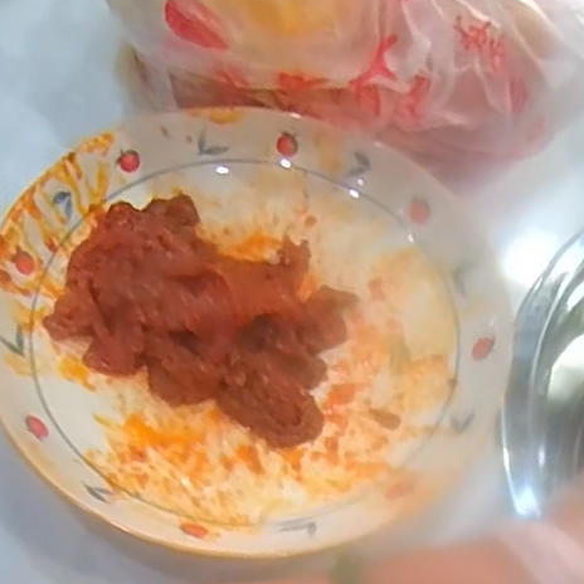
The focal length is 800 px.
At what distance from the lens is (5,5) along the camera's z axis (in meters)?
0.519

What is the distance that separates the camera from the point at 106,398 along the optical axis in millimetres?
351

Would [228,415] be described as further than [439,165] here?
No

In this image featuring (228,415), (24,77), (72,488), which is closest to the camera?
(72,488)

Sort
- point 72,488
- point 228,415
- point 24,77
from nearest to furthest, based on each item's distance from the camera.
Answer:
point 72,488
point 228,415
point 24,77

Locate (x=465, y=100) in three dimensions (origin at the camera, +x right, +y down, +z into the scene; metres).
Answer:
(0.079, -0.088, 0.378)

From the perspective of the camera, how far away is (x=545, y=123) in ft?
1.376

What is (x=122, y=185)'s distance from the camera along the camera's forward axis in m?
0.404

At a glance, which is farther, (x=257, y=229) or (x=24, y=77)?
(x=24, y=77)

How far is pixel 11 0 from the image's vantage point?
523 millimetres

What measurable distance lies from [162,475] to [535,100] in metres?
0.256

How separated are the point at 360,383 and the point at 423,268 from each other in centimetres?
7.0

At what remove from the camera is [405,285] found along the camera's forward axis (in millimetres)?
399

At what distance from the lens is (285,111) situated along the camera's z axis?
1.356 ft

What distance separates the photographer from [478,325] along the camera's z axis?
1.214 feet

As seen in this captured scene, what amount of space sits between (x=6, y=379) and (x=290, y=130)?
0.193m

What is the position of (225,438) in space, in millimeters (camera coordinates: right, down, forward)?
(-29, 64, 349)

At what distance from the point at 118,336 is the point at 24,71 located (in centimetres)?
21.7

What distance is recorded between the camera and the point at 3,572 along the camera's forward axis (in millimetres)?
306

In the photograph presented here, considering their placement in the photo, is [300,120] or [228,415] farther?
[300,120]

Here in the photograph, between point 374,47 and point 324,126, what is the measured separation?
0.280 ft

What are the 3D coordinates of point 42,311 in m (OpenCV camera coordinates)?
(-0.115, 0.009, 0.362)

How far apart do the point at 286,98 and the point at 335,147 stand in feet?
0.115
